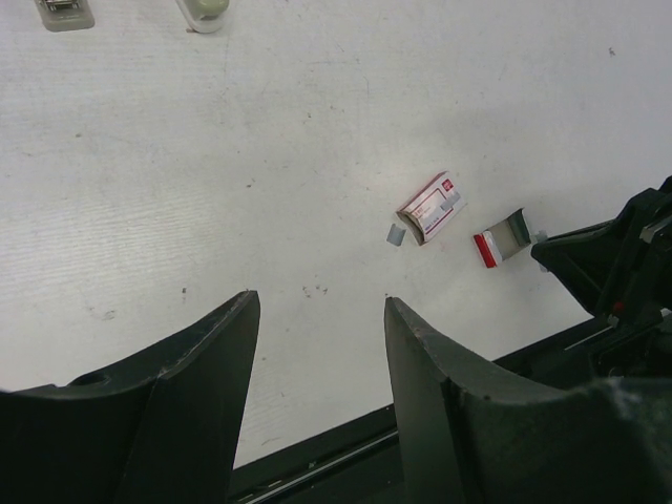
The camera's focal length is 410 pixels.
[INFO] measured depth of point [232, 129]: 0.334 m
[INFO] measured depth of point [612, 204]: 0.508 m
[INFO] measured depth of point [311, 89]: 0.364 m
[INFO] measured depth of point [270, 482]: 0.324 m
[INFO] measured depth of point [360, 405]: 0.358 m
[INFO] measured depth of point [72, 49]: 0.295 m
